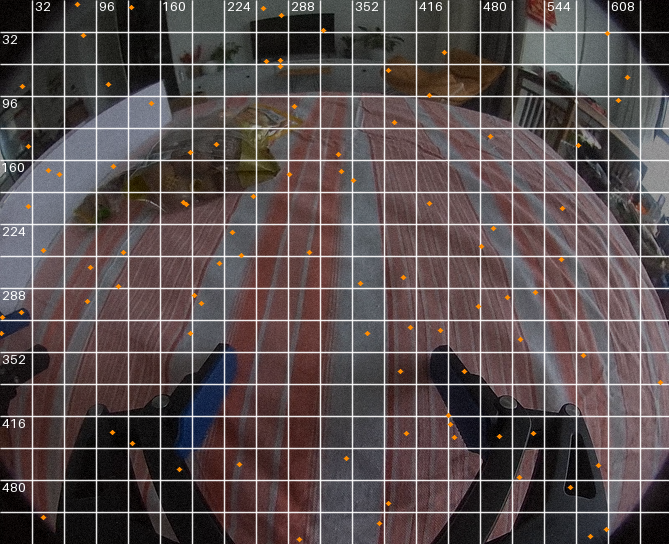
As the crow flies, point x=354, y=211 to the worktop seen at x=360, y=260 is 43 millimetres.
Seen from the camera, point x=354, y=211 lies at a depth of 168 millimetres.
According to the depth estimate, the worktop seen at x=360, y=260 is 144 millimetres from the camera.
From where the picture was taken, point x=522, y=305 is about 124 millimetres away.
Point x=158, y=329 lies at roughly 115 millimetres from the camera.
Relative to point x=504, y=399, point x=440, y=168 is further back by 147 millimetres.
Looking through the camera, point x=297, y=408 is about 97 millimetres away.
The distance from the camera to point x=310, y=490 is 77 millimetres.
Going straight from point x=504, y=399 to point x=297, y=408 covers 80 millimetres.
